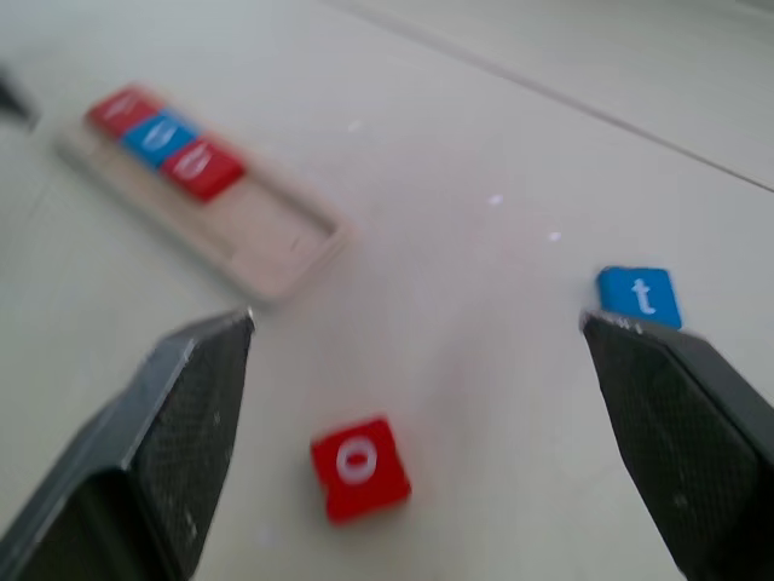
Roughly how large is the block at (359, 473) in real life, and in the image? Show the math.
Real size ~ 2.9 cm
Edges: (343, 428), (373, 511)
Size in pixels = sqrt((373 - 343)**2 + (511 - 428)**2) = 88 px
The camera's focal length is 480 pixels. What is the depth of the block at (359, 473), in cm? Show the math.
Depth = focal length * real size / size in pixels = 480 * 2.9 / 88 = 15.8 cm
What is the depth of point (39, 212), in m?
0.239
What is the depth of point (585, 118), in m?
0.274
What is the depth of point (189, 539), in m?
0.067
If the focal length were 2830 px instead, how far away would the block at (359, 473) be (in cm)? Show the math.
Depth = focal length * real size / size in pixels = 2830 * 2.9 / 88 = 93.3 cm
